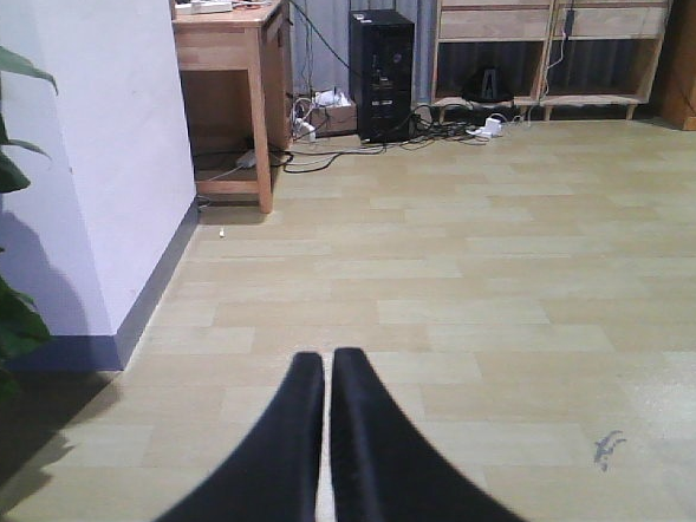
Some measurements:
distance camera to the spot at (573, 165):
2.7 m
the spot at (622, 315) camera distance:
1.7 m
closer to camera (the spot at (132, 324) vs the spot at (671, 91)):
the spot at (132, 324)
the spot at (573, 165) → the spot at (132, 324) length:
2.1 m
depth reading for the spot at (492, 145):
3.0 m
nearer item, the spot at (573, 59) vs the spot at (390, 472):
the spot at (390, 472)
the spot at (671, 91) ↔ the spot at (573, 59) distance:
0.5 m
distance from the spot at (390, 472) to the spot at (492, 145):
3.0 m
